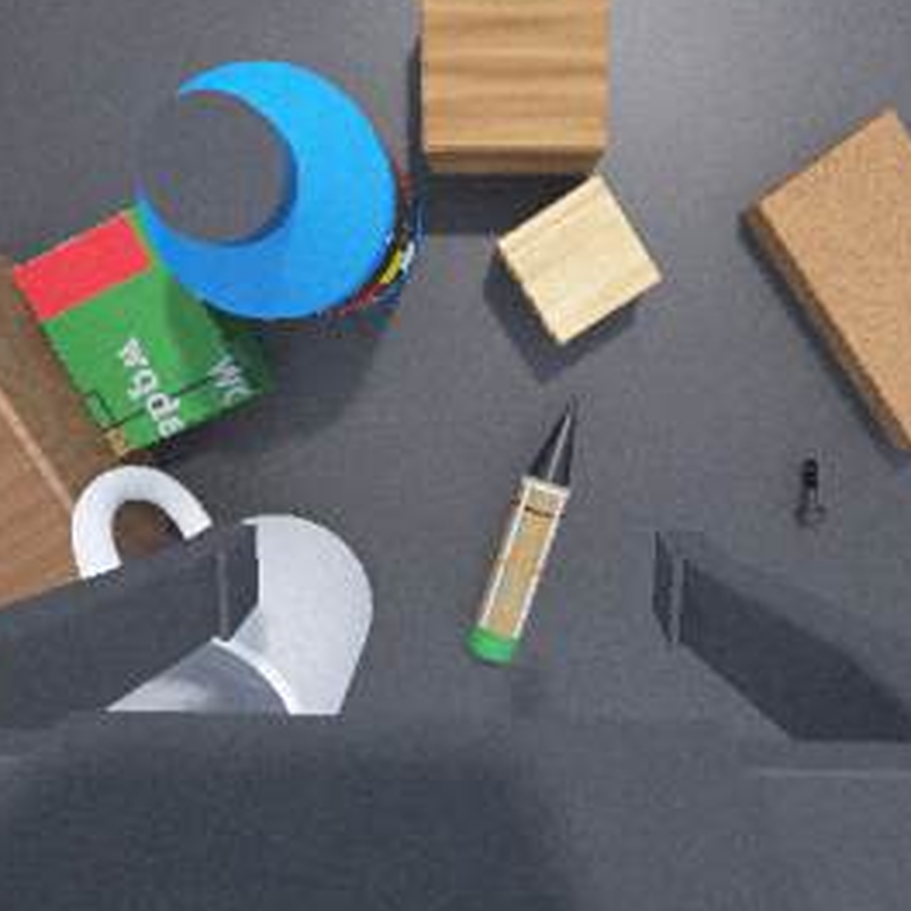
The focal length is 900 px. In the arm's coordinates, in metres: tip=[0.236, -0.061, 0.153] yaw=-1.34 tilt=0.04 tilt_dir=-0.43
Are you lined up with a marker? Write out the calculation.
Marker: pixel (526, 546)
Spot straight below the gripper: (473, 438)
Offset right in the image ≈ 0.019 m
Offset up in the image ≈ -0.035 m
Image right, in the arm's axes = (cos(yaw), sin(yaw)) = (cos(-1.34), sin(-1.34)) = (0.229, -0.973)
Image up, in the arm's axes = (-sin(yaw), cos(yaw)) = (0.973, 0.229)
Move = offset right × image right + offset up × image up = 0.019 × (0.229, -0.973) + (-0.035) × (0.973, 0.229) = (-0.030, -0.027) m
Target = tip + move = (0.236, -0.061) + (-0.030, -0.027) = (0.206, -0.088) m
Length of the move = √((-0.030)² + (-0.027)²) = 0.040 m
Lined up (within 0.02 m)? 0.040 ≥ 0.02, so no
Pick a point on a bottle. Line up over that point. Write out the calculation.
Bottle: pixel (250, 188)
Spot straight below the gripper: (473, 438)
Offset right in the image ≈ -0.043 m
Offset up in the image ≈ 0.073 m
Image right, in the arm's axes = (cos(yaw), sin(yaw)) = (cos(-1.34), sin(-1.34)) = (0.229, -0.973)
Image up, in the arm's axes = (-sin(yaw), cos(yaw)) = (0.973, 0.229)
Move = offset right × image right + offset up × image up = -0.043 × (0.229, -0.973) + 0.073 × (0.973, 0.229) = (0.061, 0.059) m
Target = tip + move = (0.236, -0.061) + (0.061, 0.059) = (0.297, -0.002) m
Length of the move = √(0.061² + 0.059²) = 0.085 m
Lined up to begin with (within 0.02 m)? 0.085 ≥ 0.02, so no
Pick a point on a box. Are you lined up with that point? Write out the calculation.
Box: pixel (139, 336)
Spot straight below the gripper: (473, 438)
Offset right in the image ≈ -0.108 m
Offset up in the image ≈ 0.038 m
Image right, in the arm's axes = (cos(yaw), sin(yaw)) = (cos(-1.34), sin(-1.34)) = (0.229, -0.973)
Image up, in the arm's axes = (-sin(yaw), cos(yaw)) = (0.973, 0.229)
Move = offset right × image right + offset up × image up = -0.108 × (0.229, -0.973) + 0.038 × (0.973, 0.229) = (0.012, 0.114) m
Target = tip + move = (0.236, -0.061) + (0.012, 0.114) = (0.248, 0.053) m
Length of the move = √(0.012² + 0.114²) = 0.115 m
Lined up (within 0.02 m)? 0.115 ≥ 0.02, so no
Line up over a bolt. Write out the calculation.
Bolt: pixel (809, 495)
Spot straight below the gripper: (473, 438)
Offset right in the image ≈ 0.124 m
Offset up in the image ≈ -0.018 m
Image right, in the arm's axes = (cos(yaw), sin(yaw)) = (cos(-1.34), sin(-1.34)) = (0.229, -0.973)
Image up, in the arm's axes = (-sin(yaw), cos(yaw)) = (0.973, 0.229)
Move = offset right × image right + offset up × image up = 0.124 × (0.229, -0.973) + (-0.018) × (0.973, 0.229) = (0.011, -0.125) m
Target = tip + move = (0.236, -0.061) + (0.011, -0.125) = (0.247, -0.186) m
Length of the move = √(0.011² + (-0.125)²) = 0.125 m
Lined up to begin with (within 0.02 m)? 0.125 ≥ 0.02, so no
